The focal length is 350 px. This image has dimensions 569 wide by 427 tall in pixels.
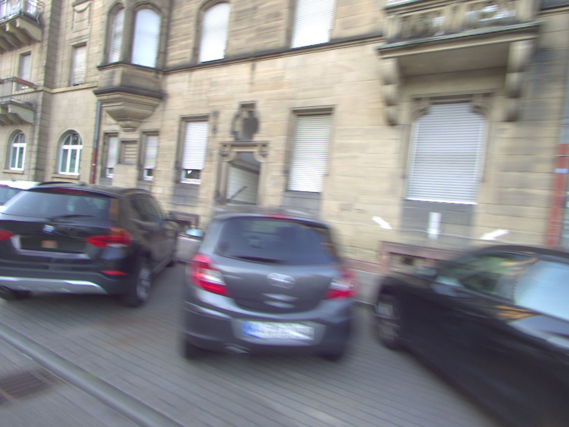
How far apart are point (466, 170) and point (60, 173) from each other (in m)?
16.1

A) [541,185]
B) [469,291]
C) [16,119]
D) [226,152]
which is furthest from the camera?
[16,119]

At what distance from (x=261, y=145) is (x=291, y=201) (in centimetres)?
189

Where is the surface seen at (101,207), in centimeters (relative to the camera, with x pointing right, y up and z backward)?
(-216, 7, -402)

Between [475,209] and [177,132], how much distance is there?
8995 mm

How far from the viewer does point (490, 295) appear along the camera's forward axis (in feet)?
11.3

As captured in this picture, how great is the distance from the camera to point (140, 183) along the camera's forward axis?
1248 centimetres

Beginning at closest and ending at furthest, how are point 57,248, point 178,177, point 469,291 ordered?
point 469,291 < point 57,248 < point 178,177

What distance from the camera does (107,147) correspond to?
13827 millimetres

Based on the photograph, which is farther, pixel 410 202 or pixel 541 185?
pixel 410 202

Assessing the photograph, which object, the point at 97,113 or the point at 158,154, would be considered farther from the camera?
the point at 97,113

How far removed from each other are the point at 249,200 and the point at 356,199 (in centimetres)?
460

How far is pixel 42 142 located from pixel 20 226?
14.9m

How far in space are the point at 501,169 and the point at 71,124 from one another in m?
15.8

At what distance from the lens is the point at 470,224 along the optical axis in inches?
291

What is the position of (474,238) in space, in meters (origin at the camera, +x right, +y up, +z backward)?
(3.86, -0.49, -7.35)

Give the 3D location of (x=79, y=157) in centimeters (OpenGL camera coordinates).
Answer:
(-897, 234, -1492)

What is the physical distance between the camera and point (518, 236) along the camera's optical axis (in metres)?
7.01

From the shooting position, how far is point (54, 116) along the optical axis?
1557 centimetres

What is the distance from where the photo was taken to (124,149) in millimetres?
13269

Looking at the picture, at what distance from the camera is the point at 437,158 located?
26.4 feet

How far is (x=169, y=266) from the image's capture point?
23.8 ft

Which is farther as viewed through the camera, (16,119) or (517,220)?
(16,119)
